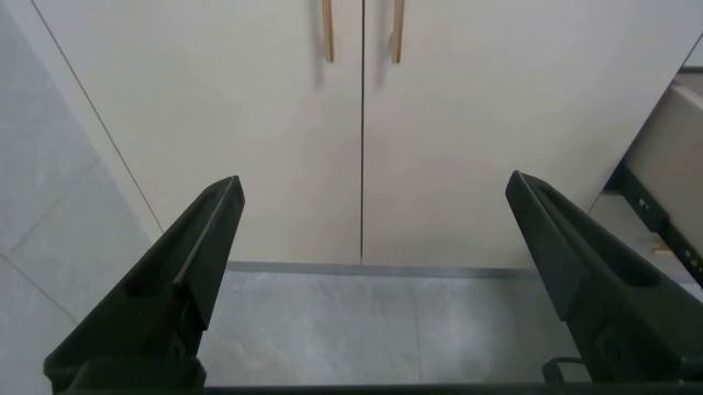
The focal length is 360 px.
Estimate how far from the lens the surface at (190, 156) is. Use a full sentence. The scene depth at the surface at (190, 156) is 54.6 centimetres.
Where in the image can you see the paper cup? This image doesn't seem to have a paper cup in it.
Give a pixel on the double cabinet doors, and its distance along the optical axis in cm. (363, 110), 48.3 centimetres
